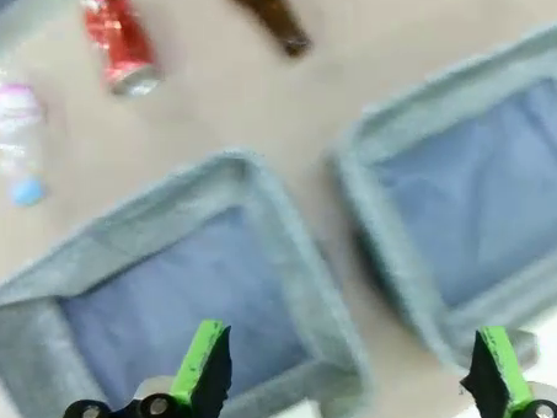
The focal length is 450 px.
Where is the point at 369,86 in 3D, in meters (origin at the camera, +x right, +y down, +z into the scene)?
(0.088, -0.121, 0.422)

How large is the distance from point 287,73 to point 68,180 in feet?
0.750

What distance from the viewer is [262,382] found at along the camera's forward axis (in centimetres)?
38.2

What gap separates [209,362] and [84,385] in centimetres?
31.3

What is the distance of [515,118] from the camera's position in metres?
0.419

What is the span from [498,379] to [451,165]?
343mm

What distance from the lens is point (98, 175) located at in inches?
15.14

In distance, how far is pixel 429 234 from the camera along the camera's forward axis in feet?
1.328

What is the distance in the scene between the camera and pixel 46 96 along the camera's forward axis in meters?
0.388

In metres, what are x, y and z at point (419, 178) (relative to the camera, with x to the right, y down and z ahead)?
(0.135, -0.030, 0.413)

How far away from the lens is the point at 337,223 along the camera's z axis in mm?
401

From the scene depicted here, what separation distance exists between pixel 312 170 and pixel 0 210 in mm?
302

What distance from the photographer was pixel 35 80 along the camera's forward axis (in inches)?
15.31

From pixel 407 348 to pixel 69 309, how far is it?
1.059 ft

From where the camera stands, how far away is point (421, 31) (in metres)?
0.436

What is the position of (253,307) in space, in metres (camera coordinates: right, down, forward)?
(-0.023, 0.088, 0.393)

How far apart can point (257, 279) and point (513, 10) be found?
0.433m

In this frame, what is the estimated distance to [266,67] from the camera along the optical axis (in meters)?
0.414
